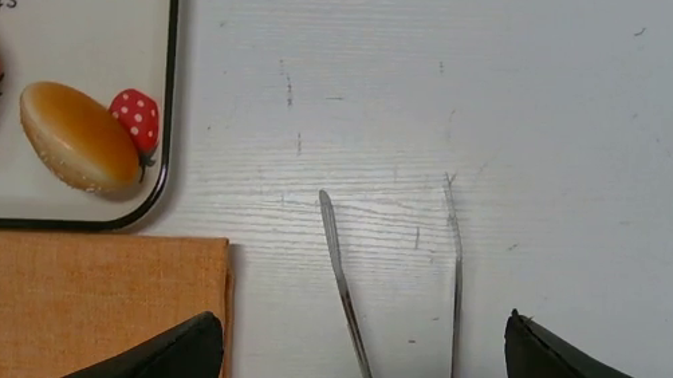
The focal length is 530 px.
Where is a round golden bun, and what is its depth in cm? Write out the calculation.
Location: (85, 146)
Opposite edges: (26, 87), (125, 187)
Size in the image = sqrt((125 - 26)^2 + (187 - 87)^2) = 141 px
True size ≈ 8.1 cm
Distance = focal length * true size / size in the image = 530 * 8.1 / 141 = 30.4 cm
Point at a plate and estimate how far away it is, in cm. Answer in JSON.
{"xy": [70, 15], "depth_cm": 36.4}
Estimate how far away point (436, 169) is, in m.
0.357
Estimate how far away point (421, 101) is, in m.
0.359
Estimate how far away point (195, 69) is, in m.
0.362
